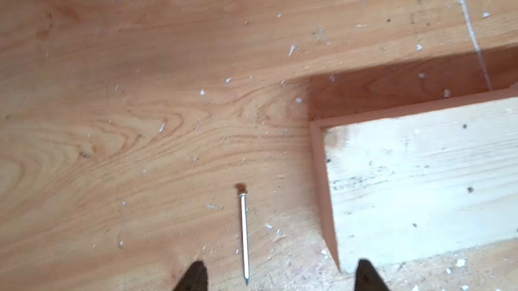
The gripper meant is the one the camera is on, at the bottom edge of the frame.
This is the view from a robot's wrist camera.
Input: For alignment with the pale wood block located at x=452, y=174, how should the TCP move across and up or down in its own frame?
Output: Shift 9.8 cm right and 2.8 cm down.
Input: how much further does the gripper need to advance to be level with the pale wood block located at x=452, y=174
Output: 7.9 cm.
